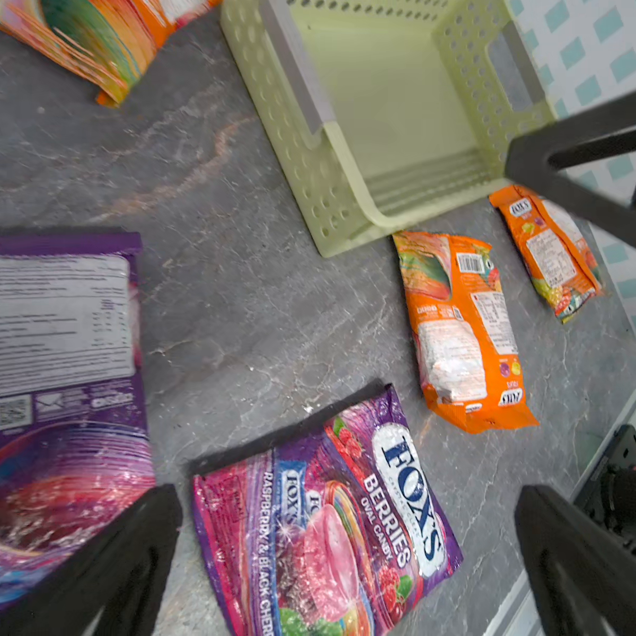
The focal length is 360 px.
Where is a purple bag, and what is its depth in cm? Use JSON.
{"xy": [328, 541], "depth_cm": 20.6}
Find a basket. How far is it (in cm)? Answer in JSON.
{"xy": [385, 85], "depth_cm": 36.1}
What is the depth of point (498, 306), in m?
0.349
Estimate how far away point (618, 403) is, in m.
0.468
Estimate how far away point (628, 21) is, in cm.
49.7
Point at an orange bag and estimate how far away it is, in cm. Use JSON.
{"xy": [466, 345], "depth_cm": 29.9}
